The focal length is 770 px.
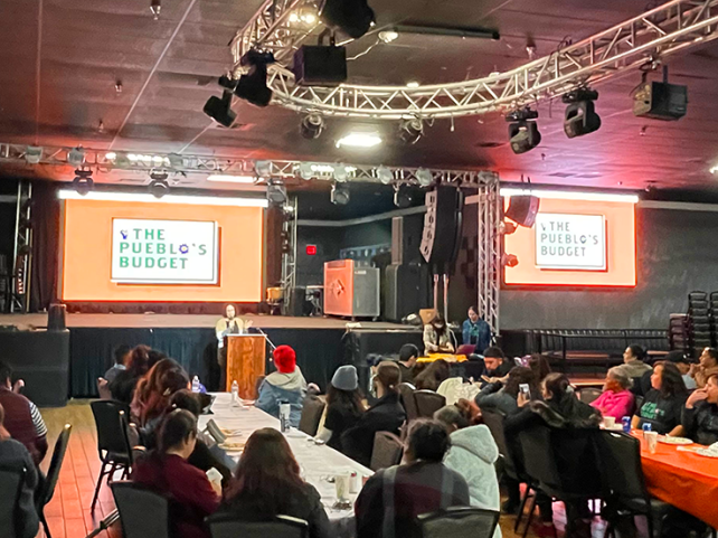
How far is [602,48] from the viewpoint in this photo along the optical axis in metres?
6.70

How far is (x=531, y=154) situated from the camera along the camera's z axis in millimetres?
12114

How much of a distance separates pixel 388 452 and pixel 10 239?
43.4ft

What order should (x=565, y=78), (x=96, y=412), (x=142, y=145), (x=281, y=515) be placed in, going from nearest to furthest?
(x=281, y=515)
(x=96, y=412)
(x=565, y=78)
(x=142, y=145)

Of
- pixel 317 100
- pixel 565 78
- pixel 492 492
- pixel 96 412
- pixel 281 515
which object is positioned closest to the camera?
pixel 281 515

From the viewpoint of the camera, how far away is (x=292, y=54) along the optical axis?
21.7 feet

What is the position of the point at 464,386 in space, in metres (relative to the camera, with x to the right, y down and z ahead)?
(0.90, 1.03, 6.96)

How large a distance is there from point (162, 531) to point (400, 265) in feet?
40.9

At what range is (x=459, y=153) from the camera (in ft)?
39.0

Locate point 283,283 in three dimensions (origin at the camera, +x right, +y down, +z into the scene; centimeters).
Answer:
(-175, 32, 1724)

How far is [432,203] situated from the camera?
1293 centimetres

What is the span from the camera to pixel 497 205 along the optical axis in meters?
13.3

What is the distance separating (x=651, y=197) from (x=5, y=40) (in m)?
14.1

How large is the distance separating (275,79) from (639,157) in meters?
6.85

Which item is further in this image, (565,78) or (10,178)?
(10,178)

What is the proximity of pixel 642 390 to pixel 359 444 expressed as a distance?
147 inches

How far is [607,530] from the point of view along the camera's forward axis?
5.23 meters

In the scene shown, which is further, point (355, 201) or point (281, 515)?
point (355, 201)

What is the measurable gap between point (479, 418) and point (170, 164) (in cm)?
785

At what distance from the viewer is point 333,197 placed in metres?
13.4

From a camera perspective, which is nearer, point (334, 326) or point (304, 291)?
point (334, 326)

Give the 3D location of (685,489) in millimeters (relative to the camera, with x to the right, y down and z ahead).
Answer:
(1790, 1226, 4583)

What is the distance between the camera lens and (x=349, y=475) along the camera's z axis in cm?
361
